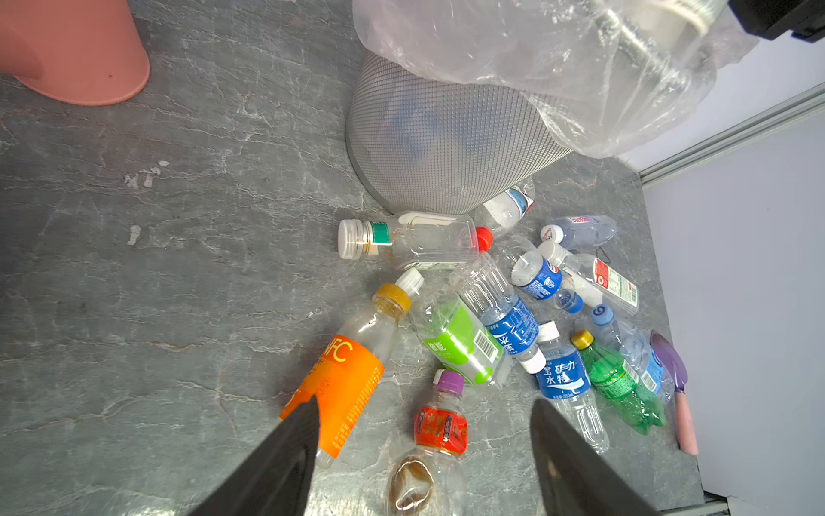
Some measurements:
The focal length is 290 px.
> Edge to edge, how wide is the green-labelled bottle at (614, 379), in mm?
Approximately 58 mm.
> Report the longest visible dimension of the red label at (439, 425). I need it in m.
Best guess, 0.055 m.
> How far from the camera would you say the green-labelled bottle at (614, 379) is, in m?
0.442 m.
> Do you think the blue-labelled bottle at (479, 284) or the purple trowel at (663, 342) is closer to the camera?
The blue-labelled bottle, I think.
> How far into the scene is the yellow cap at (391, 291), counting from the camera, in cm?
30.7 cm or so.
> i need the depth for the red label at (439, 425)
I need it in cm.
28.9 cm from the camera.
